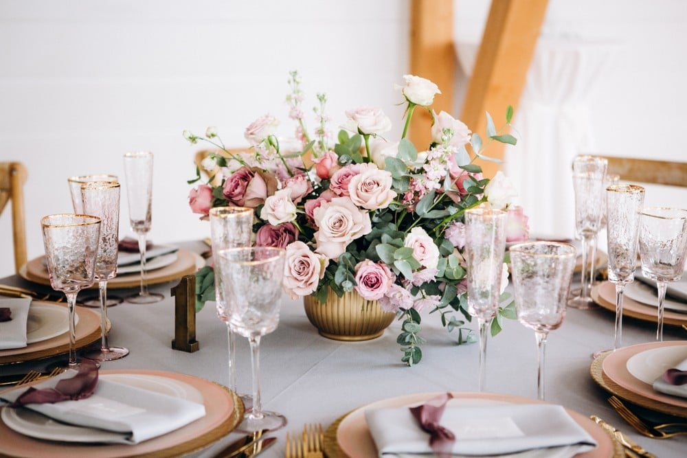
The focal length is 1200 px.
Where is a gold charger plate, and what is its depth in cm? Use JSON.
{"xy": [124, 280], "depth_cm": 212.0}
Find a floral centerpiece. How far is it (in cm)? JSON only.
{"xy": [365, 207], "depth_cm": 168.8}
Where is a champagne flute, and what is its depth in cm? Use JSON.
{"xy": [222, 239], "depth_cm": 159.8}
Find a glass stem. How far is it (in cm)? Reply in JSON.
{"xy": [255, 376], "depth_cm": 150.8}
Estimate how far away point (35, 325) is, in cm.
182.8
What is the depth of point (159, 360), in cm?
174.9
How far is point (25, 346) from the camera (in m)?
1.726
